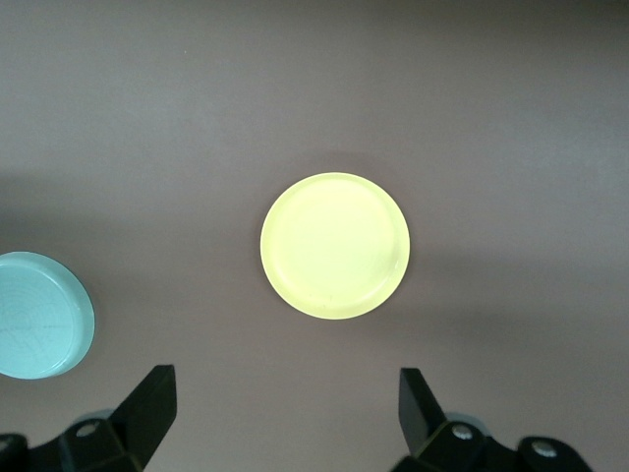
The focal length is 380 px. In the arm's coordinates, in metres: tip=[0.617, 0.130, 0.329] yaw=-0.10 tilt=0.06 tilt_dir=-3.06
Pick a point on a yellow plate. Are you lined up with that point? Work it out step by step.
Yellow plate: pixel (335, 241)
Spot straight below the gripper: (320, 252)
Gap right in the picture ≈ 0.020 m
Gap up in the picture ≈ 0.014 m
Picture right, in the arm's axes = (cos(yaw), sin(yaw)) = (cos(-0.10), sin(-0.10)) = (0.995, -0.100)
Picture up, in the arm's axes = (-sin(yaw), cos(yaw)) = (0.100, 0.995)
Move = gap right * picture right + gap up * picture up = 0.020 * (0.995, -0.100) + 0.014 * (0.100, 0.995) = (0.021, 0.012) m
Target = tip + move = (0.617, 0.130) + (0.021, 0.012) = (0.638, 0.142) m
Length of the move = sqrt(0.021^2 + 0.012^2) = 0.024 m
Lined up (within 0.02 m)? 0.024 >= 0.02, so no
